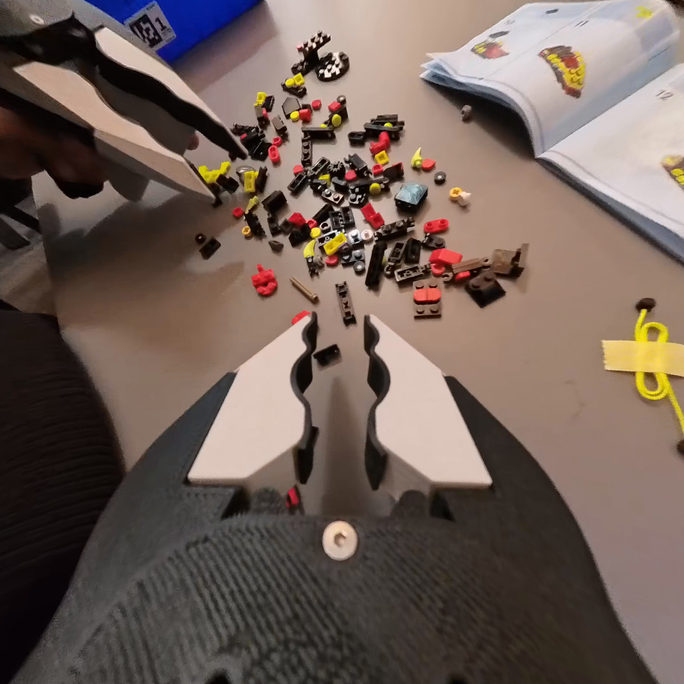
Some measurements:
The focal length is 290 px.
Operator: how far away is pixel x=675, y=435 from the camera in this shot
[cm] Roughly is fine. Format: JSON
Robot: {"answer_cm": 13}
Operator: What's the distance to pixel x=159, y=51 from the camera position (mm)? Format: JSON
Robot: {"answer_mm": 324}
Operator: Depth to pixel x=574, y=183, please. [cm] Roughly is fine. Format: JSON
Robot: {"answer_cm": 18}
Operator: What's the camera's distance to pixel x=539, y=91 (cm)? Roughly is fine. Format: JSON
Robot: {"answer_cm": 18}
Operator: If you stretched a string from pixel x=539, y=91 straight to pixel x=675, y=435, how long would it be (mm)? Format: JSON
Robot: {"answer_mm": 204}
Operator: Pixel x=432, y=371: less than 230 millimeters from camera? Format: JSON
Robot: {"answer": true}
